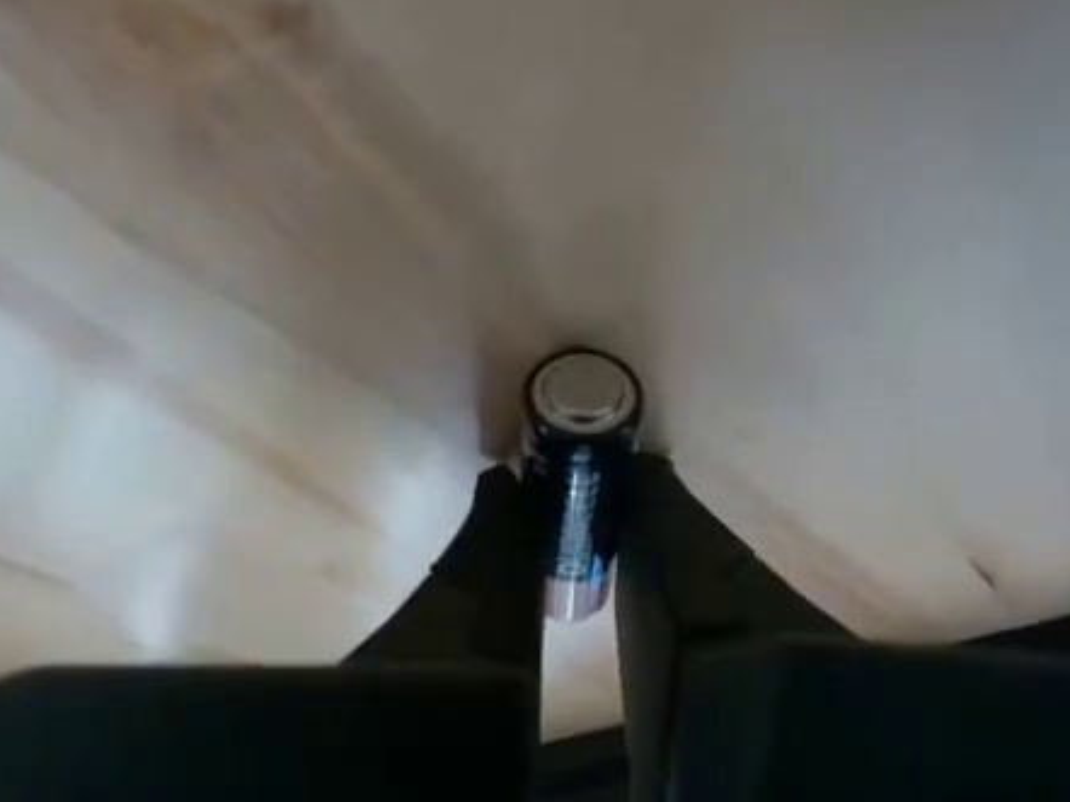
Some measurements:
Operator: the silver-and-red battery at (584, 403) how wide
In meters, please.
Robot: 0.011 m
Operator: Length of the silver-and-red battery at (584, 403) (longest side) in meters?
Robot: 0.028 m
